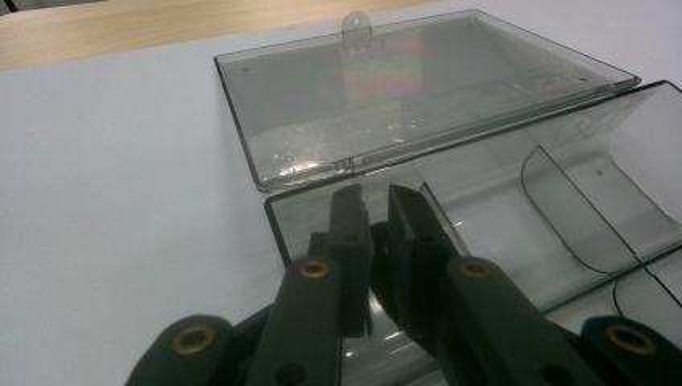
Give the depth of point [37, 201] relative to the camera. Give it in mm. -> 151
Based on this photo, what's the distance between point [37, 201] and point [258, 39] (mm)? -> 146
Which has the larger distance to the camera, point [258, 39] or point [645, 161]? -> point [258, 39]
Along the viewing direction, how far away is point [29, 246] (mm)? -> 141
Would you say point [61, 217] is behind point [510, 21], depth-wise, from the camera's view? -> no
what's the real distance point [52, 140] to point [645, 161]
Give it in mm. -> 291
